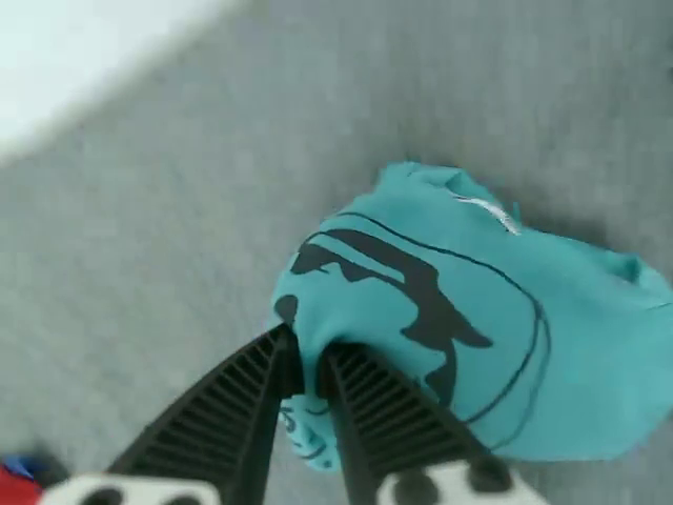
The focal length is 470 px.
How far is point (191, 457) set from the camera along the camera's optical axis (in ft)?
0.278

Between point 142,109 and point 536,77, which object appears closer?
point 536,77

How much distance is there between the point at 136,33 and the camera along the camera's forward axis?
40.9cm

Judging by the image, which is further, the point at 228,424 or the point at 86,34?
the point at 86,34

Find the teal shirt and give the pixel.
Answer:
[473, 317]

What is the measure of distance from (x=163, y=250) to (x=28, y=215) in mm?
126

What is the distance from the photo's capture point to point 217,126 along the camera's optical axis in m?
0.375

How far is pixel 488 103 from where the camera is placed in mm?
339

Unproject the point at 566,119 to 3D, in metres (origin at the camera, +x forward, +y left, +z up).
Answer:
(0.326, -0.158, 0.092)

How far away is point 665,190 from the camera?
303mm

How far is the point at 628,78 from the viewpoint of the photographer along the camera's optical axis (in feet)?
1.068

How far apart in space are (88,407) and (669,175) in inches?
16.58

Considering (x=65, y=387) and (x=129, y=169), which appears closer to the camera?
(x=65, y=387)

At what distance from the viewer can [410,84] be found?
0.354m

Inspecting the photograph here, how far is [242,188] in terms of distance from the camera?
0.357m

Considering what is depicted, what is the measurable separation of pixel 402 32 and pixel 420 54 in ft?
0.083

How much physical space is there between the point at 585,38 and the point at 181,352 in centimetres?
36.3

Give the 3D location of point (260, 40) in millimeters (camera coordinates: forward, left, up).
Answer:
(388, 61, 173)
